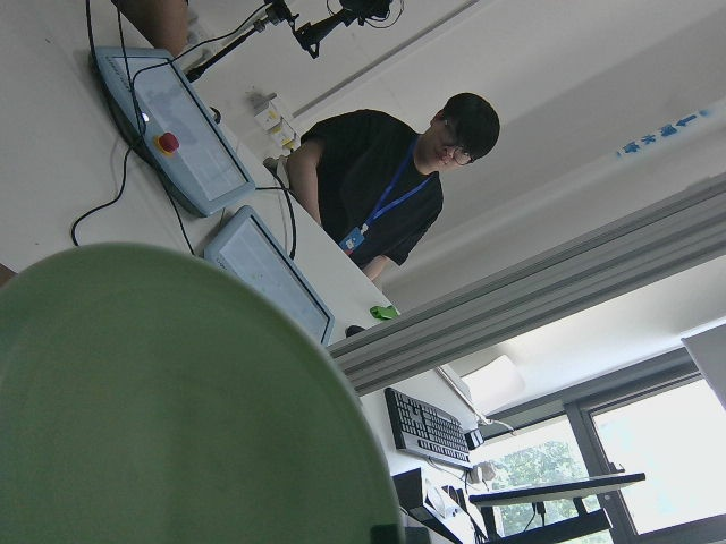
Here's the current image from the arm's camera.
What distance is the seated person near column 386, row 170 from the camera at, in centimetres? 163.5 centimetres
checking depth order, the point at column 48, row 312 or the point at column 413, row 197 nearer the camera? the point at column 48, row 312
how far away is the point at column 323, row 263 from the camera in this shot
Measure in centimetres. 124.1 centimetres
